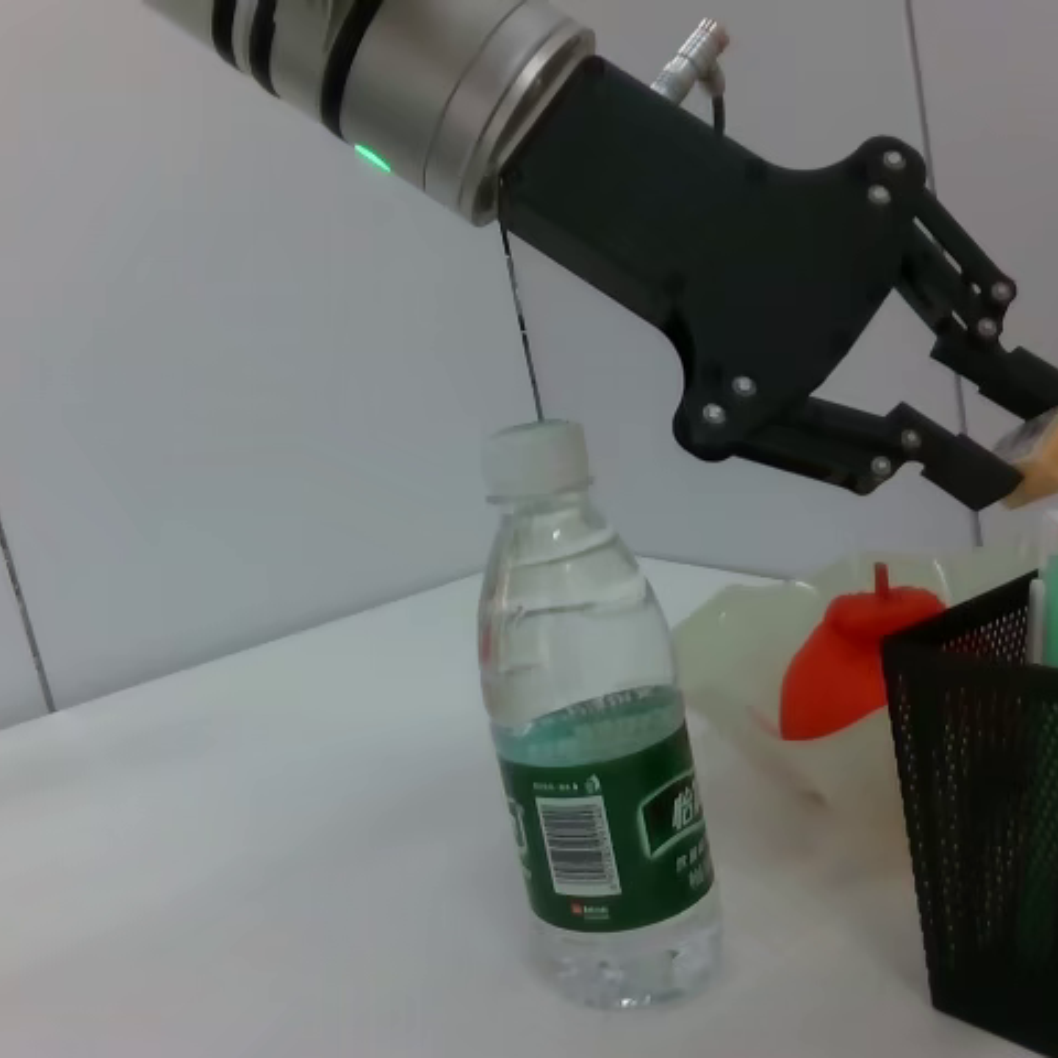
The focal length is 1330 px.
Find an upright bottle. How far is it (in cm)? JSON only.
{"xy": [591, 752], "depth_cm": 38.7}
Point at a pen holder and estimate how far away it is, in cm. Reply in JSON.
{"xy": [1037, 818], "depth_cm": 32.9}
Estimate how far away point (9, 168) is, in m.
0.84
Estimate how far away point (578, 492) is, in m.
0.39
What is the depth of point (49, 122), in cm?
84.8
